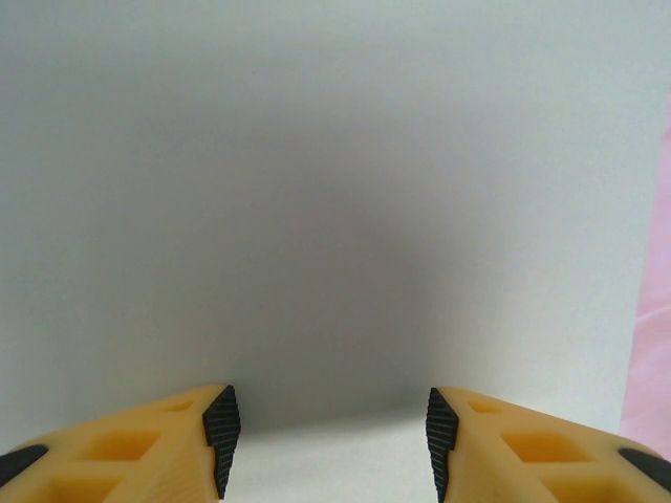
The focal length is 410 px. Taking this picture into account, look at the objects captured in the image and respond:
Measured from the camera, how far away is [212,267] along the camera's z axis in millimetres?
87

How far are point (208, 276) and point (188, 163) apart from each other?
0.076 ft

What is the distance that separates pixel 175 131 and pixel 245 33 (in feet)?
0.077

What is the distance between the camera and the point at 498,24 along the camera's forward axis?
0.278ft

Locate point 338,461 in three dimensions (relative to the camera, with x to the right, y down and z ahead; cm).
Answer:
(0.2, 5.0, 9.9)

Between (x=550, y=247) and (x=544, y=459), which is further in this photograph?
(x=550, y=247)

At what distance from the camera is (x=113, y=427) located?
0.231 feet

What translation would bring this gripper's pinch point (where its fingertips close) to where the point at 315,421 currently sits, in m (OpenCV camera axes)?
(-0.004, 0.005, 0.003)

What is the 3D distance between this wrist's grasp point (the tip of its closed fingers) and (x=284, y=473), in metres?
0.022

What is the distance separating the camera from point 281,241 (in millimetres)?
88

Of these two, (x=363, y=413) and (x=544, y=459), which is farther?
(x=363, y=413)

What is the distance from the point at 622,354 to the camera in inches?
4.10

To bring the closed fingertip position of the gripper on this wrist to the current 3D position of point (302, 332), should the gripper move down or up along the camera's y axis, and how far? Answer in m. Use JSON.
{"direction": "up", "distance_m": 0.017}

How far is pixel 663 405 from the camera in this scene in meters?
0.109

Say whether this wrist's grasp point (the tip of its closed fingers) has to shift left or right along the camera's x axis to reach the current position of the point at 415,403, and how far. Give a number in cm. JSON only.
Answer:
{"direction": "right", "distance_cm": 2.0}

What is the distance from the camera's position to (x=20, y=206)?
0.261 ft

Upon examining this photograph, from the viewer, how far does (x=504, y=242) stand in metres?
0.094

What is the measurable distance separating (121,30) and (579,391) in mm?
132

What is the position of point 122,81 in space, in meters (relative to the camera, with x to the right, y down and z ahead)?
(-0.039, -0.033, 0.078)

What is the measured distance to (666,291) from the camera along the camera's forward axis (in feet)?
0.336

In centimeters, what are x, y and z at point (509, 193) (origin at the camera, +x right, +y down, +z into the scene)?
(4.0, -1.4, 9.2)

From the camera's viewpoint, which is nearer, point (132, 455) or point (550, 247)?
point (132, 455)

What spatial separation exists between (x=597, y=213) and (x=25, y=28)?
12.4 cm

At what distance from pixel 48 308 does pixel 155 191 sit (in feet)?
0.108

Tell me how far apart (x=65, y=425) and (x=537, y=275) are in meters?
0.112
